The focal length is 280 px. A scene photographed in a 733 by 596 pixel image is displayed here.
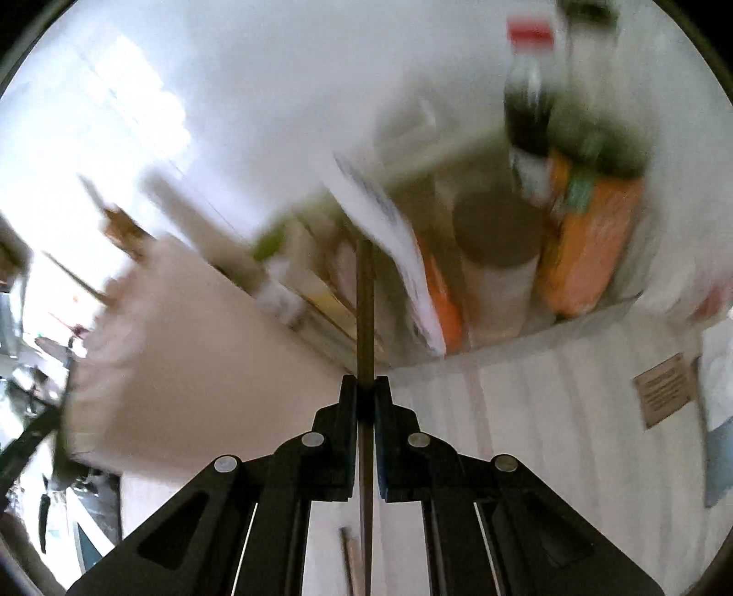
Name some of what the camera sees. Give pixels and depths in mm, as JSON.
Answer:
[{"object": "chopstick", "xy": [365, 312], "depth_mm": 106}]

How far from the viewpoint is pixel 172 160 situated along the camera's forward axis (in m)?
0.145

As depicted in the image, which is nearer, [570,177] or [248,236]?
[570,177]

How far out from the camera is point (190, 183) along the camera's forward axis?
0.541 ft

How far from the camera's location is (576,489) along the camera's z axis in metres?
0.129

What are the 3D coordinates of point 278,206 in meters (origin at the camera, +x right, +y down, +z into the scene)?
(-0.066, -0.078, 0.195)

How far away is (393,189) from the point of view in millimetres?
192

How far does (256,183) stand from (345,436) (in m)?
0.176

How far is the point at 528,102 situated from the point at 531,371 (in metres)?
0.193

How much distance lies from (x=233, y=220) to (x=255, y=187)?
0.039 meters

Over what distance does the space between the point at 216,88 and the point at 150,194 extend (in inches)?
4.18

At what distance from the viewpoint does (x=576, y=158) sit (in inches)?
3.86

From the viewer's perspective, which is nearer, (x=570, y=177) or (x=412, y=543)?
(x=570, y=177)

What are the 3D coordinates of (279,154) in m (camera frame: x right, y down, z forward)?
(-0.057, -0.102, 0.159)

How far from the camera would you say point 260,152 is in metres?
0.156

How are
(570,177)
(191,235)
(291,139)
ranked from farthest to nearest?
1. (191,235)
2. (291,139)
3. (570,177)

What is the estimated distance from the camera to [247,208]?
194mm

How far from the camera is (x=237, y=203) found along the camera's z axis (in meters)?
0.188
